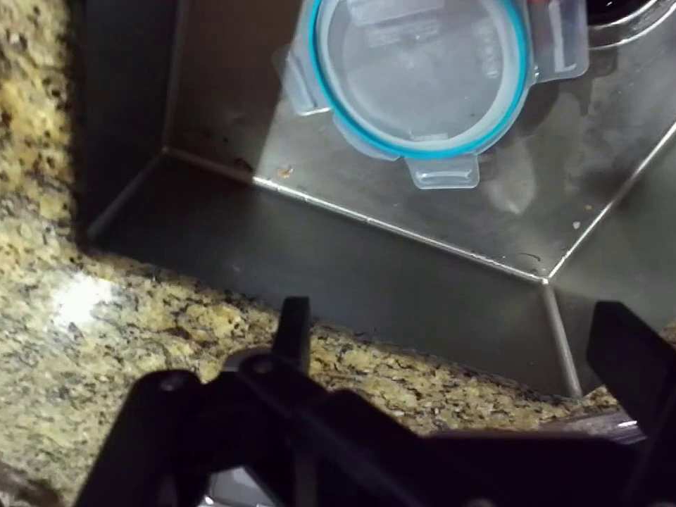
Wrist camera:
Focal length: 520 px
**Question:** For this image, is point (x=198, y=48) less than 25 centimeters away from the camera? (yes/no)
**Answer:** no

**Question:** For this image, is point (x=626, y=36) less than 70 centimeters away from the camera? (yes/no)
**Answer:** yes

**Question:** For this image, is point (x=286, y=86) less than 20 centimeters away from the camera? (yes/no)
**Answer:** no

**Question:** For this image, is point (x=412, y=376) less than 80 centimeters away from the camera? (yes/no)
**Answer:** yes

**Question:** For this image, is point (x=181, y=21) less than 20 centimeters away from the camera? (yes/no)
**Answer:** no

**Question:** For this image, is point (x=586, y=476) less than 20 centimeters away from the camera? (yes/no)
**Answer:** yes

